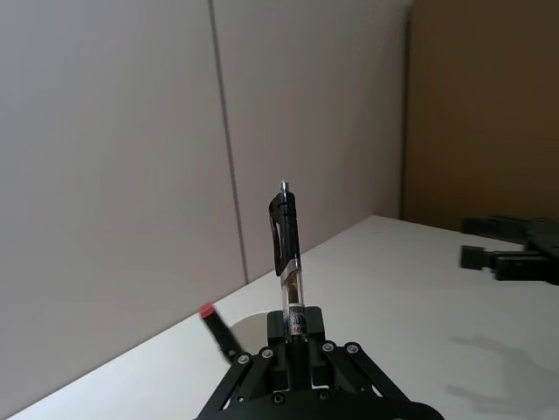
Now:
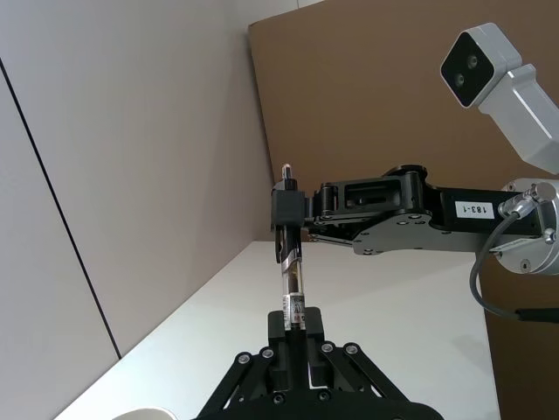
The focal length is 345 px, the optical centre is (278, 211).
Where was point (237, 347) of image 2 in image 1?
[340, 305]
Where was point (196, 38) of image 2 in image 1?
[360, 15]
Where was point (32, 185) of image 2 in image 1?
[210, 122]
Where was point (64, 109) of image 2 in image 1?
[245, 63]
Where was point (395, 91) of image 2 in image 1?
out of view
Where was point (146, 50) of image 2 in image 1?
[316, 20]
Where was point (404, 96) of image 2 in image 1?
out of view
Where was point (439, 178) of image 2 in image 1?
out of view
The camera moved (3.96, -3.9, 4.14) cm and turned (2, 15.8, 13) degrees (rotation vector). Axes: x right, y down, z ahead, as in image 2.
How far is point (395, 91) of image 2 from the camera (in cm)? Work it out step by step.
Same point in image 1: out of view, so can't triangulate
Depth ≈ 66.5 cm
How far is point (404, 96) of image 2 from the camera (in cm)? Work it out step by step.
Same point in image 1: out of view, so can't triangulate
Depth ≈ 66.0 cm
